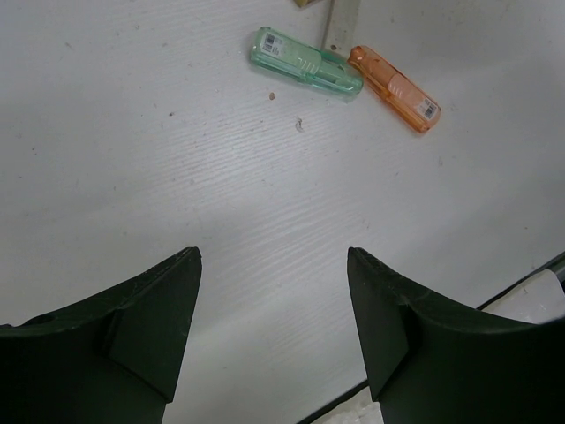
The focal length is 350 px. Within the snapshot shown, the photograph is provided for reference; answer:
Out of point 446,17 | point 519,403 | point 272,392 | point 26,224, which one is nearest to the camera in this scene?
point 519,403

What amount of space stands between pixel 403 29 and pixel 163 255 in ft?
0.85

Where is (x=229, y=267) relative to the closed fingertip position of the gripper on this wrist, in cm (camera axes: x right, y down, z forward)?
(-2.9, 1.6, 7.1)

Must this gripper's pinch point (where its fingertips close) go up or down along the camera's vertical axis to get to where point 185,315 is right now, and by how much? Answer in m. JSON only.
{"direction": "down", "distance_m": 0.021}

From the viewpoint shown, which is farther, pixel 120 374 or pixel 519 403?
pixel 120 374

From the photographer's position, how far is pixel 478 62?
0.989ft

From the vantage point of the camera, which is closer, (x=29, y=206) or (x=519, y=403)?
(x=519, y=403)

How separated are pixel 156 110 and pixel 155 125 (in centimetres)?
1.0

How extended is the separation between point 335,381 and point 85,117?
0.758ft

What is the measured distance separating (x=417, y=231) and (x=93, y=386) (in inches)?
9.37

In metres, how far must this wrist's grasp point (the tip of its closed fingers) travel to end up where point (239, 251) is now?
0.08

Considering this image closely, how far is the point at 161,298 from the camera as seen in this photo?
10.4cm

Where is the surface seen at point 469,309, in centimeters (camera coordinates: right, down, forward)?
(4.3, 2.2, 8.0)

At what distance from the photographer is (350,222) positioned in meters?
0.25

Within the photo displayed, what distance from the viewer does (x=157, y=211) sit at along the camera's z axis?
0.699 feet

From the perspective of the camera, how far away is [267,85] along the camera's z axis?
244mm

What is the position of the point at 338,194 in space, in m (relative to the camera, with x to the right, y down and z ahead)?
(0.038, -0.016, 0.248)

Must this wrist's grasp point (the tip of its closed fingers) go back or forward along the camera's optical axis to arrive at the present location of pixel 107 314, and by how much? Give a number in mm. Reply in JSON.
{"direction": "back", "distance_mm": 71}

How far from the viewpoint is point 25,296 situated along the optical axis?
7.42 inches

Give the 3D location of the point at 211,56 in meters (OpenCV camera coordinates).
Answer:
(-0.051, -0.111, 0.236)

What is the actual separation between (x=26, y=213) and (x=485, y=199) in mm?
325

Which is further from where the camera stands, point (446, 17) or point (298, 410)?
point (446, 17)

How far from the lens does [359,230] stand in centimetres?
24.8

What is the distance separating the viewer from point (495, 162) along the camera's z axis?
291 mm

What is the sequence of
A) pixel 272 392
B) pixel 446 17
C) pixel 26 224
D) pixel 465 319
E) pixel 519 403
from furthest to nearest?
1. pixel 446 17
2. pixel 272 392
3. pixel 26 224
4. pixel 465 319
5. pixel 519 403

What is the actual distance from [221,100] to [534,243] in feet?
0.92

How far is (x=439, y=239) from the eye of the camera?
265mm
